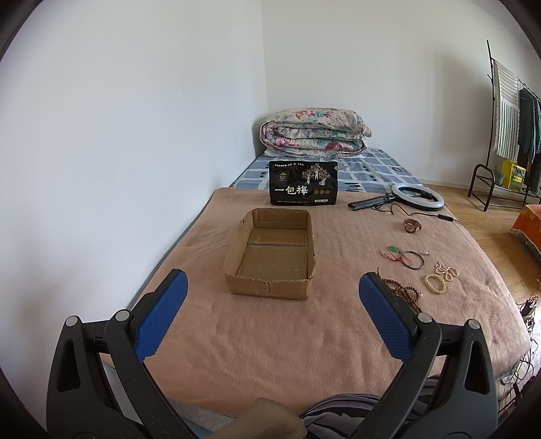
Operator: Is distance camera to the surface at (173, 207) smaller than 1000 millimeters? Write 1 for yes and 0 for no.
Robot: 1
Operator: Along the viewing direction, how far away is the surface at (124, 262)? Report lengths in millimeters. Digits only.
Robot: 368
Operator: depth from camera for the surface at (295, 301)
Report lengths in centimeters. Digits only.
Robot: 37.6
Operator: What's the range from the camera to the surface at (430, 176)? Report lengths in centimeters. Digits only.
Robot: 163.5
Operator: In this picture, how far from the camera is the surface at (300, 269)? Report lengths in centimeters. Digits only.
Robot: 44.5
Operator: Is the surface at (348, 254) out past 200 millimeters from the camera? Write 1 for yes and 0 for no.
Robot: 1
